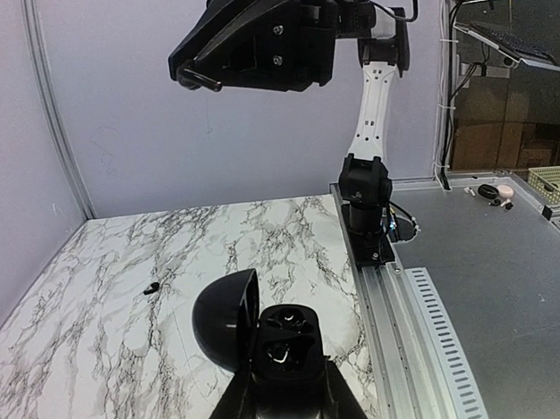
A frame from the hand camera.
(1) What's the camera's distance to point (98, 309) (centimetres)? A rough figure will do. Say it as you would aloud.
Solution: Forty-five centimetres
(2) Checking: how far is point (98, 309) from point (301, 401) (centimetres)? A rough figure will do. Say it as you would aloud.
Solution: Fifty-three centimetres
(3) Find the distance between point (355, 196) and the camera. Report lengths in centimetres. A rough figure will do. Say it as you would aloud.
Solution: Forty-nine centimetres
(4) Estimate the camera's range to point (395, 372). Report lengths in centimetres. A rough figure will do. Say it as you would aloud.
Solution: Thirty-one centimetres
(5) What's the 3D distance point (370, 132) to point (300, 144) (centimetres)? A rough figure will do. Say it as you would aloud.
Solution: Twenty-six centimetres
